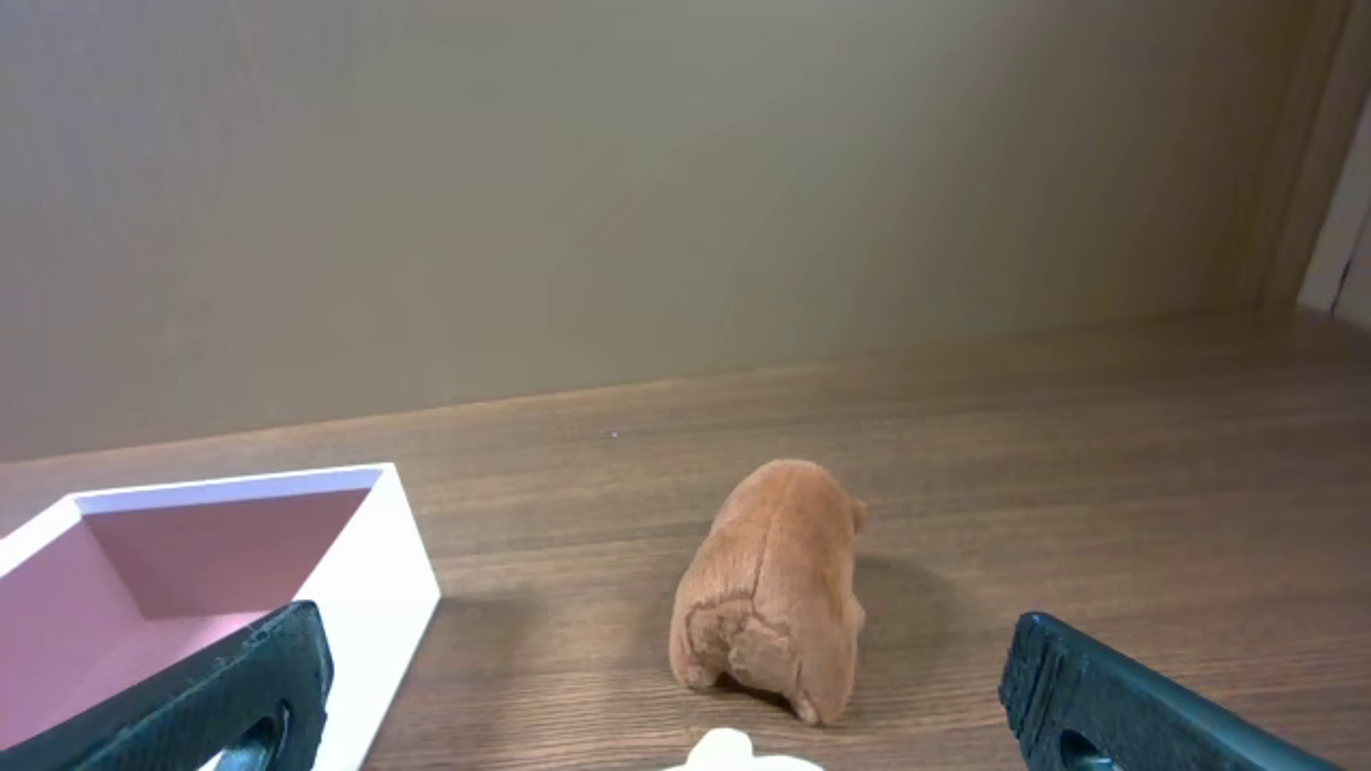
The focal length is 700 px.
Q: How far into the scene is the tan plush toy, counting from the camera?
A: 27.4 cm
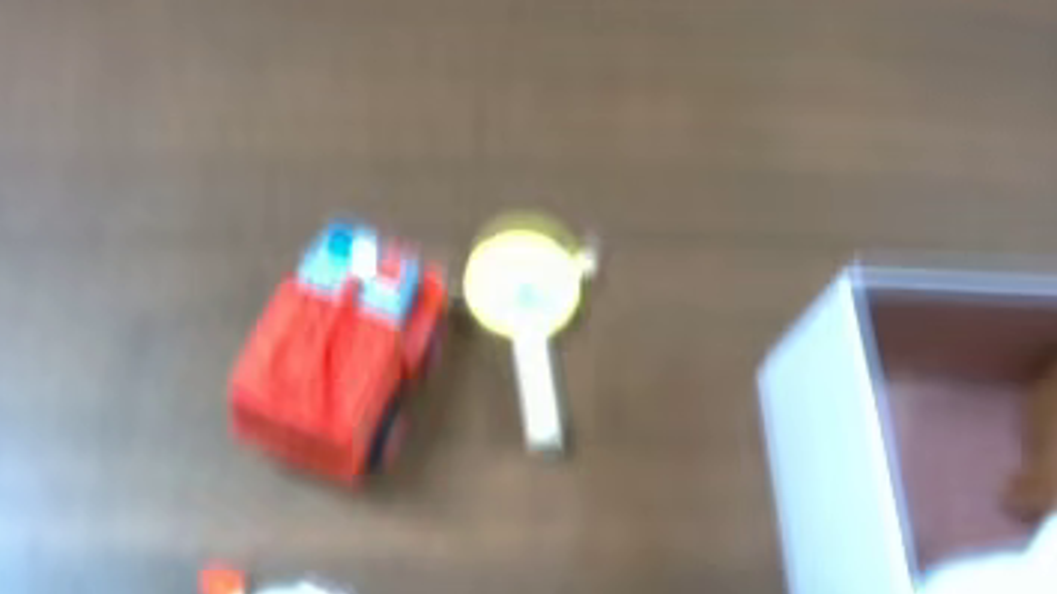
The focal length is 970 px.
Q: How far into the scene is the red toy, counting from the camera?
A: 33.6 cm
